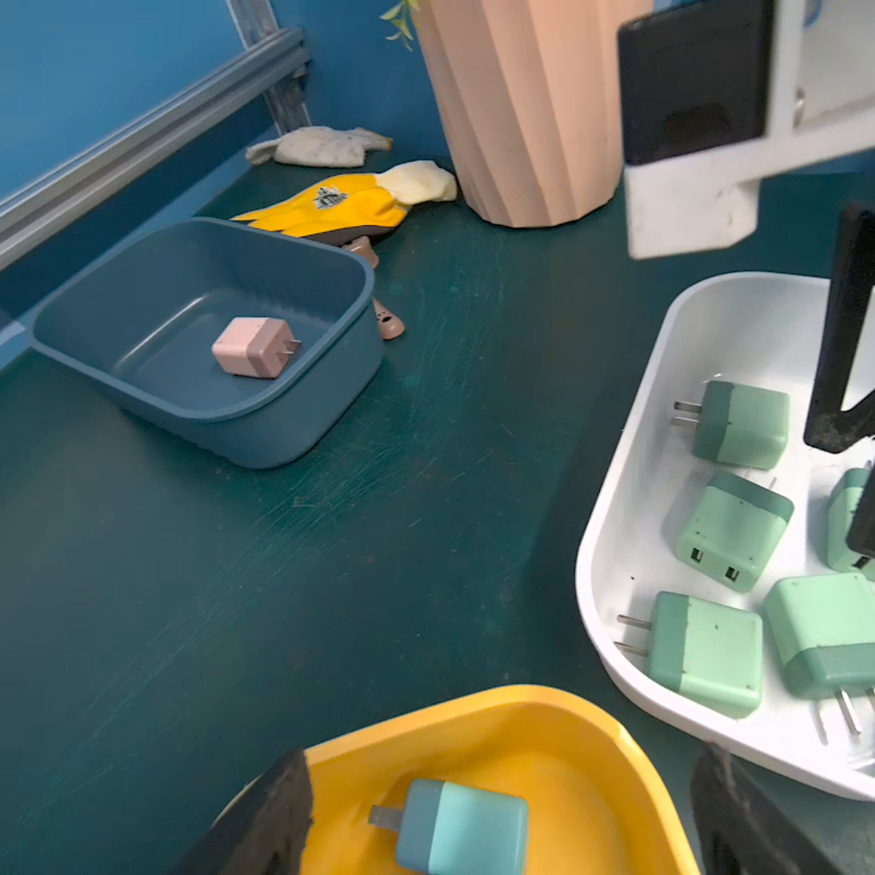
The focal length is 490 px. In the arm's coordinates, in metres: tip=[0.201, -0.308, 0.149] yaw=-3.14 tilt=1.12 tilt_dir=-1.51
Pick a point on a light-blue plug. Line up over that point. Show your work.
Light-blue plug: at (464, 825)
Where the gripper would land: (539, 803)
Error right in the image: about -0.025 m
Error up in the image: about -0.009 m
Image right, in the arm's axes = (cos(yaw), sin(yaw)) = (cos(-3.14), sin(-3.14)) = (-1.000, -0.002)
Image up, in the arm's axes = (-sin(yaw), cos(yaw)) = (0.002, -1.000)
Move = error right * image right + error up * image up = -0.025 * (-1.000, -0.002) + (-0.009) * (0.002, -1.000) = (0.025, 0.009) m
Goal = tip + move = (0.201, -0.308) + (0.025, 0.009) = (0.226, -0.299) m
Length of the move = sqrt(0.025^2 + 0.009^2) = 0.027 m
Lined up already (within 0.02 m)? 0.027 >= 0.02, so no
